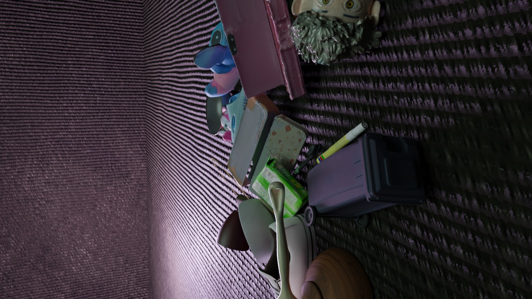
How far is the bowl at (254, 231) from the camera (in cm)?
80.0
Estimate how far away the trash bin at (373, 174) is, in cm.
50.9
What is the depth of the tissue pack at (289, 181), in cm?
74.7
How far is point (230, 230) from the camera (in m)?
0.940
